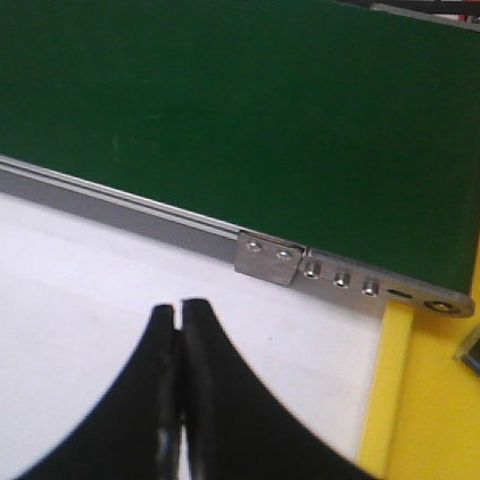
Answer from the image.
- What distance is the yellow tray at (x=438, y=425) from the robot's fingertips?
- ~24.8 centimeters
